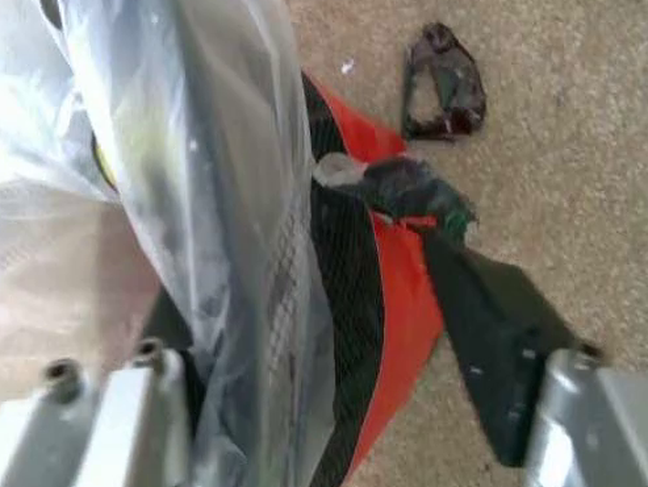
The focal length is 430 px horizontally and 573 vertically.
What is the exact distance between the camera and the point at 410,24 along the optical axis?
32.2cm

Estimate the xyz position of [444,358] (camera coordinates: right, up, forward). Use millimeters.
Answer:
(83, -60, 304)

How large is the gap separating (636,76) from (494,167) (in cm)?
8.1

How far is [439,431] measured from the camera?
30.3cm

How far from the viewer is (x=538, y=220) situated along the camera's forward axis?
0.935 ft

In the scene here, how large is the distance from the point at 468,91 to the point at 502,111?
0.025 metres

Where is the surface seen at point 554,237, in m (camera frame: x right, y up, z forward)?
(0.144, 0.002, 0.280)

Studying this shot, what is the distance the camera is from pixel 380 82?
0.334 m

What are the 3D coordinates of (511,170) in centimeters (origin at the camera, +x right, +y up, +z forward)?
(12.3, 3.6, 29.3)

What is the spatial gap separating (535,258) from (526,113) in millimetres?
70

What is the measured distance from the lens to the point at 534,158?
0.286 m

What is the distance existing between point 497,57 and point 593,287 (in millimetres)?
124

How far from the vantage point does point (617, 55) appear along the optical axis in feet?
0.864

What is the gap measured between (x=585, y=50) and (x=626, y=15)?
0.072 ft

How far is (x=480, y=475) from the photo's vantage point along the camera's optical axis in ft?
0.948

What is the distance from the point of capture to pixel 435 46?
1.028 ft

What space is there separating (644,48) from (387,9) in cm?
16.0

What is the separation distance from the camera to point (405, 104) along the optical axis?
0.325 m
